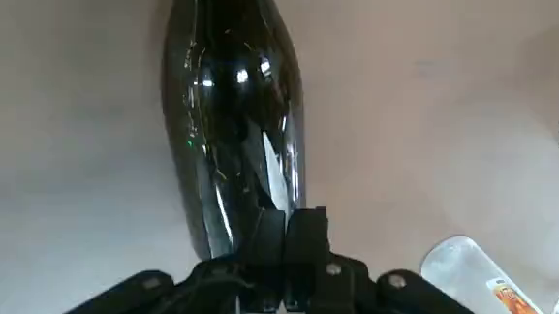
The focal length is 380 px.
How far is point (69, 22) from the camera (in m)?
0.213
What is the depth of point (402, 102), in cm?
34.6
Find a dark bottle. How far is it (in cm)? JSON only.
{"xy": [231, 80], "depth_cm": 19.5}
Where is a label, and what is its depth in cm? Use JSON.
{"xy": [519, 308], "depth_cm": 41.4}
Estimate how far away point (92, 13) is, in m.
0.215
